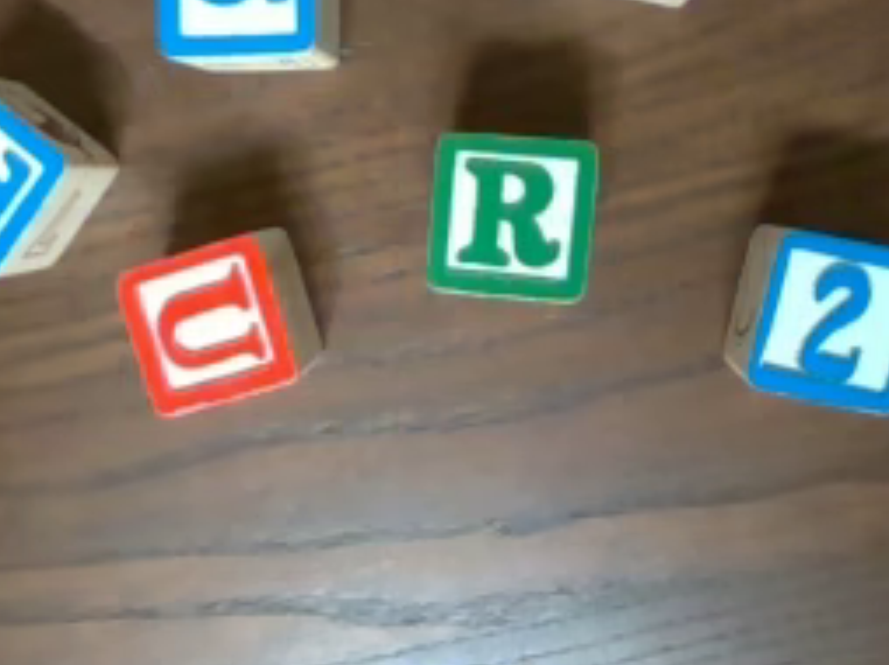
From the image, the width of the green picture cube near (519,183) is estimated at 30 millimeters.
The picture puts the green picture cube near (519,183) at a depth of 210 millimeters.
